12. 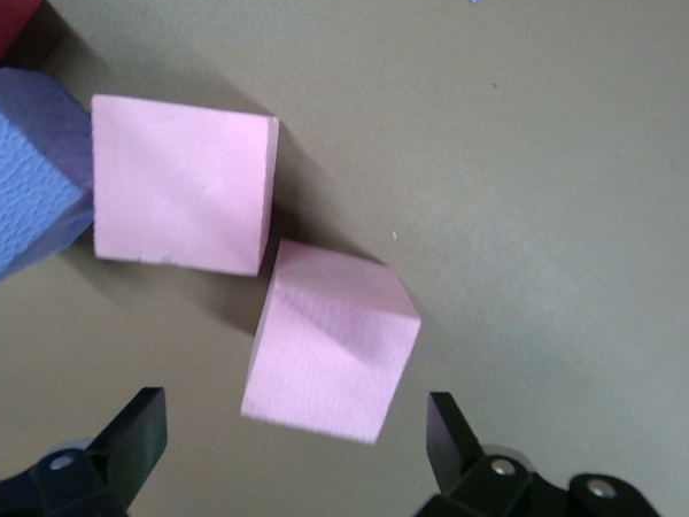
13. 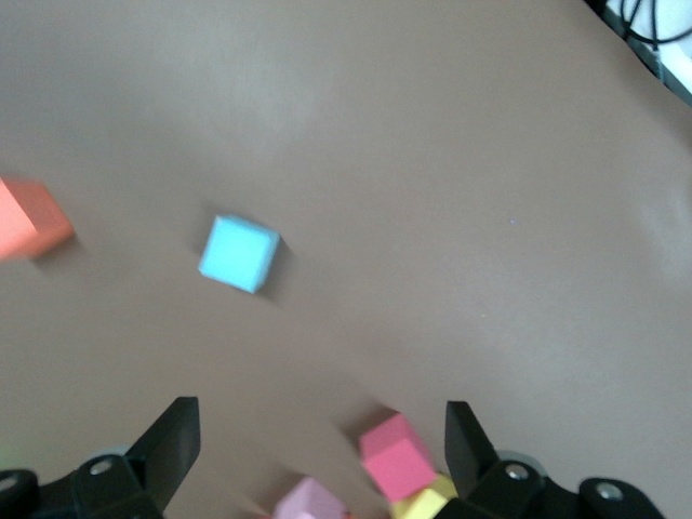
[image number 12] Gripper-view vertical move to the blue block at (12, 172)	Up.
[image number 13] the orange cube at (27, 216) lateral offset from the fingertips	Left by 325 millimeters.
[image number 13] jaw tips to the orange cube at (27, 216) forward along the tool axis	276 millimeters.
